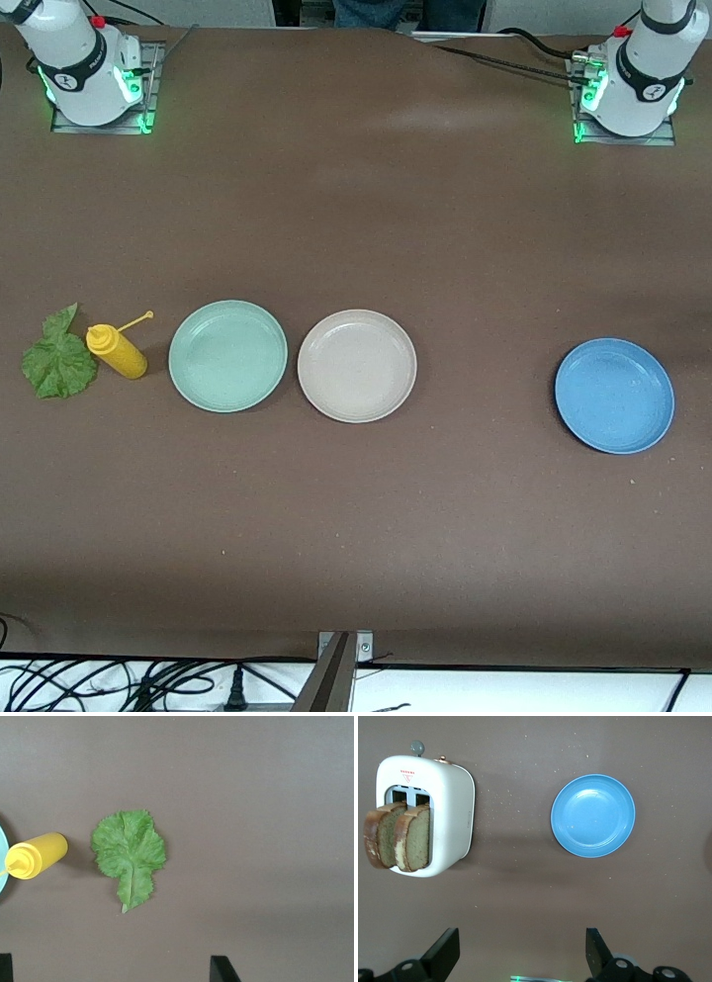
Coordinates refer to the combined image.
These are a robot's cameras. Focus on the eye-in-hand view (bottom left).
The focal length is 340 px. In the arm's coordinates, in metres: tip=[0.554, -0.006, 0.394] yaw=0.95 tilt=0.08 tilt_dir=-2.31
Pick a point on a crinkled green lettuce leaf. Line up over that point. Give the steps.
Crinkled green lettuce leaf: at (130, 853)
Going straight down, the gripper lands at: (146, 852)
Gap right in the picture ≈ -0.026 m
Gap up in the picture ≈ -0.001 m
Picture right, in the arm's axes = (cos(yaw), sin(yaw)) = (cos(0.95), sin(0.95)) = (0.582, 0.813)
Picture up, in the arm's axes = (-sin(yaw), cos(yaw)) = (-0.813, 0.582)
Move = gap right * picture right + gap up * picture up = -0.026 * (0.582, 0.813) + (-0.001) * (-0.813, 0.582) = (-0.014, -0.022) m
Goal = tip + move = (0.554, -0.006) + (-0.014, -0.022) = (0.540, -0.028) m
Distance to move = sqrt((-0.014)^2 + (-0.022)^2) = 0.026 m
Already lined up (within 0.02 m)? 0.026 >= 0.02, so no
